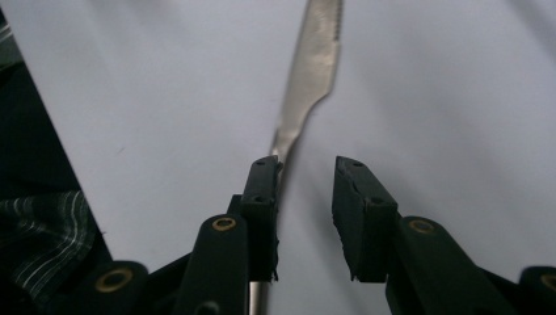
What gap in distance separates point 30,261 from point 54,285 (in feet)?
0.094

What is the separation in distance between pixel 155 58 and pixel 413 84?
5.36 inches

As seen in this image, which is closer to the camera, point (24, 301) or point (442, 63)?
point (442, 63)

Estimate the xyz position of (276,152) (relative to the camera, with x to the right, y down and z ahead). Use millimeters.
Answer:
(-1, -2, 141)

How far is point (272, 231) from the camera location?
7.4 cm

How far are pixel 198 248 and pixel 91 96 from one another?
14.7 centimetres

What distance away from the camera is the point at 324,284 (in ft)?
0.431

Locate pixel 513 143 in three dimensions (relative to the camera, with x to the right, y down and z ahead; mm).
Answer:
(103, -6, 123)

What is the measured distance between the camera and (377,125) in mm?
134

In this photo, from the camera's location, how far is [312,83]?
141 millimetres

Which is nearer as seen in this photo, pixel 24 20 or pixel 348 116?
pixel 348 116

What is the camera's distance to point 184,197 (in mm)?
147

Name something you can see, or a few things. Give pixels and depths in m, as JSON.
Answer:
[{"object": "handle", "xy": [282, 148], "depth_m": 0.140}]

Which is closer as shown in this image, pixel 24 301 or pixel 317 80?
pixel 317 80

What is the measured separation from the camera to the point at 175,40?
15.7 centimetres

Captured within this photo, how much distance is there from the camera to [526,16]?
0.127 m

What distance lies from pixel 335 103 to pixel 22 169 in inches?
10.62

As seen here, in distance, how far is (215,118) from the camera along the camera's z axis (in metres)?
0.149
